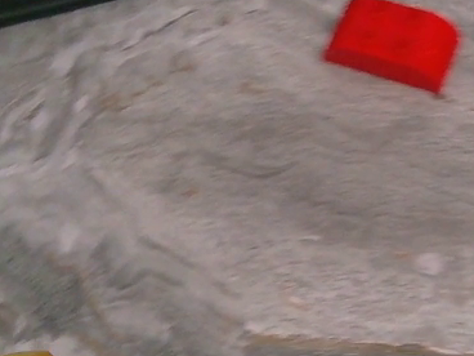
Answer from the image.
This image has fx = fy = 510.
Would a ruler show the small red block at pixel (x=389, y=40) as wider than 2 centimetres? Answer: Yes.
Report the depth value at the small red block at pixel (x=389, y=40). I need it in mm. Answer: 240 millimetres.
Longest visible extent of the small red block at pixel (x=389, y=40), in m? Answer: 0.058 metres.
